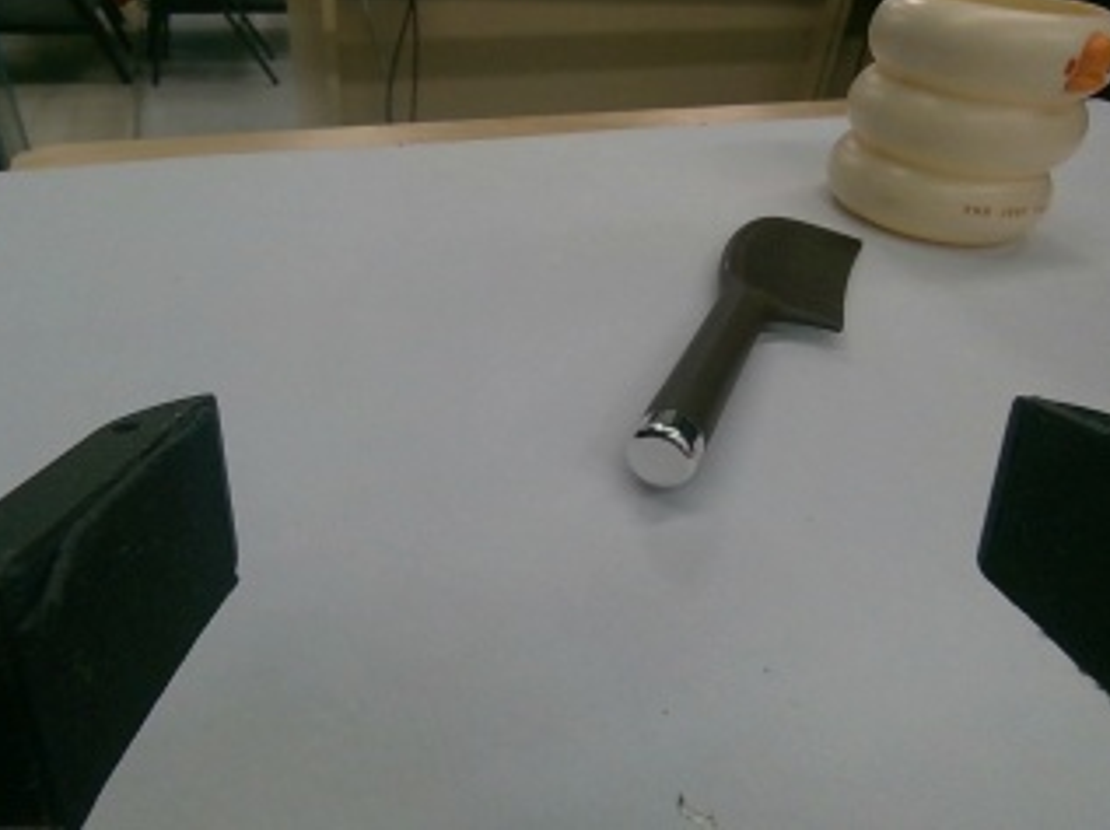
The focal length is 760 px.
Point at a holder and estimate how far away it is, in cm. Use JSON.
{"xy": [978, 120], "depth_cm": 32.2}
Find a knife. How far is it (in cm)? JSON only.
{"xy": [744, 330], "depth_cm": 24.8}
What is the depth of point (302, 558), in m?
0.177
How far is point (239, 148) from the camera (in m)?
0.446
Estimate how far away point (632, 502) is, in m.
0.202
